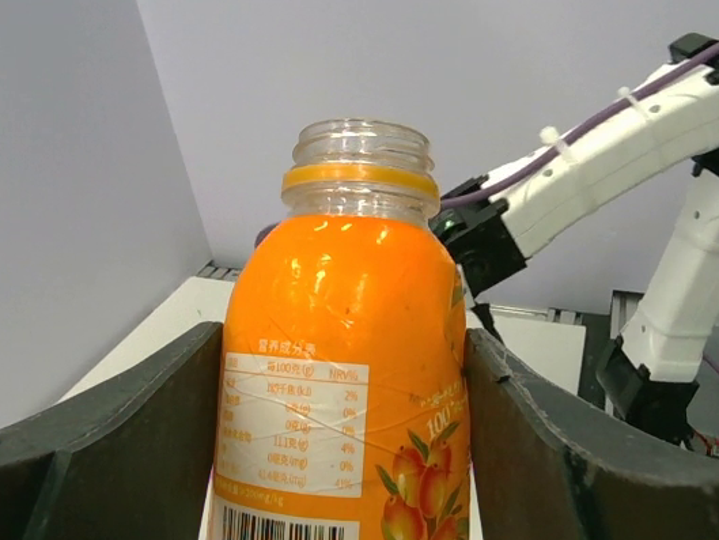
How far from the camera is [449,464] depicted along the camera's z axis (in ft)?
0.396

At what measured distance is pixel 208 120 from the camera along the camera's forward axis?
1000mm

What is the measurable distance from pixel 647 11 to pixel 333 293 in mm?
721

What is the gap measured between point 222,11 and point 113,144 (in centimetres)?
26.3

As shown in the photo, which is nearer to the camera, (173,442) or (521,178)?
(173,442)

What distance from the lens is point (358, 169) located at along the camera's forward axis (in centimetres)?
13.2

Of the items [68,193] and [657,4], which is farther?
[68,193]

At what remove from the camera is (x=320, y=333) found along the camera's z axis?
11.5 centimetres

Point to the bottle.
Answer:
(356, 264)

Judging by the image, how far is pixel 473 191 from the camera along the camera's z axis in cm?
47.6

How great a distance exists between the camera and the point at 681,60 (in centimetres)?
44.2

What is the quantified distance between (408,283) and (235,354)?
0.129 ft

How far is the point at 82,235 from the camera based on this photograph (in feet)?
2.879

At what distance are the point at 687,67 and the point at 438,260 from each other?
0.395m

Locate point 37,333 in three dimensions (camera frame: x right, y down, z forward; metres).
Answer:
(-0.451, 0.090, 0.824)

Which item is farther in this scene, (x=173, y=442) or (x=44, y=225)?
(x=44, y=225)

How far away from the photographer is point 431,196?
0.460 ft

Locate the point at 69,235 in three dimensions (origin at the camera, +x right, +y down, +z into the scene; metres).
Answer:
(-0.421, -0.049, 0.857)
